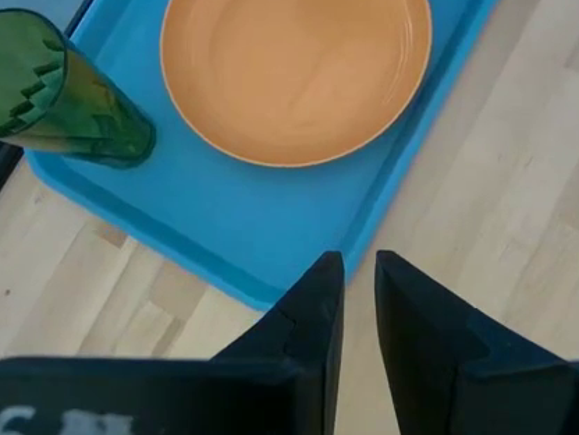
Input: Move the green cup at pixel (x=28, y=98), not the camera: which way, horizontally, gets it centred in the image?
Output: Right
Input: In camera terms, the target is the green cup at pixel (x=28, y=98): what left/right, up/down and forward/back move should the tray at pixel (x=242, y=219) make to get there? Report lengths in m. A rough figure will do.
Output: Left: 0.16 m, up: 0.10 m, back: 0.07 m
